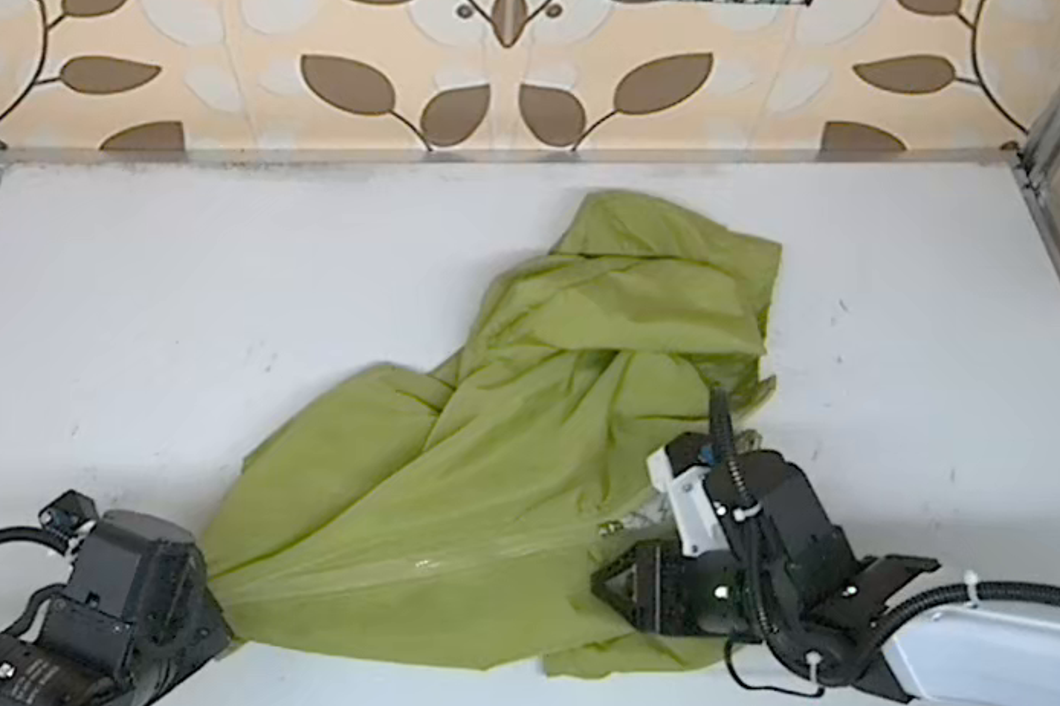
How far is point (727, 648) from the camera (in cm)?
79.7
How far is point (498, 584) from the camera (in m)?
0.88
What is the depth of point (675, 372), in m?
0.99
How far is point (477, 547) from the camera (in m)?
0.90
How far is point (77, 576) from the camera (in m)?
0.63
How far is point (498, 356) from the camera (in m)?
1.00
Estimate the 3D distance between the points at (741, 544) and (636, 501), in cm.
20.7
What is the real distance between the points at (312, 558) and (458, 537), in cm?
12.0
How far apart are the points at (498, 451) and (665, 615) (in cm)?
19.2
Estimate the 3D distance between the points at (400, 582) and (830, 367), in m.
0.47
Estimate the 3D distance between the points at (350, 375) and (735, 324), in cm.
35.6
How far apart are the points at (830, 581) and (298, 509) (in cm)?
40.1
